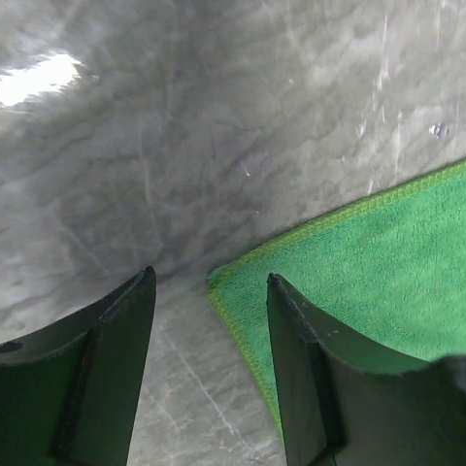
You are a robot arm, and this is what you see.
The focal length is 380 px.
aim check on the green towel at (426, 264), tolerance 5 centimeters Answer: no
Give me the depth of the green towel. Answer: 18.6 centimeters
